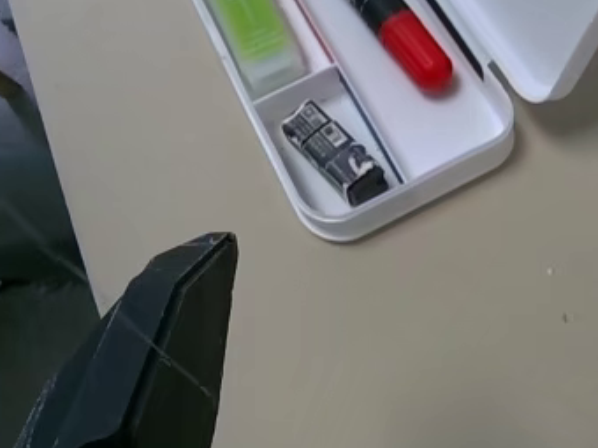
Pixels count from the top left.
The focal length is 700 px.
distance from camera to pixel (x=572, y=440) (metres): 0.203
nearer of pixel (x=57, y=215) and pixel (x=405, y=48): pixel (x=405, y=48)
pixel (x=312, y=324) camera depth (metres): 0.237
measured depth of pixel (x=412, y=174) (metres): 0.248
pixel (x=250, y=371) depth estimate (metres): 0.235
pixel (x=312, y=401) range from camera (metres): 0.226
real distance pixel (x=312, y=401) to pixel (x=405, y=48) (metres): 0.135
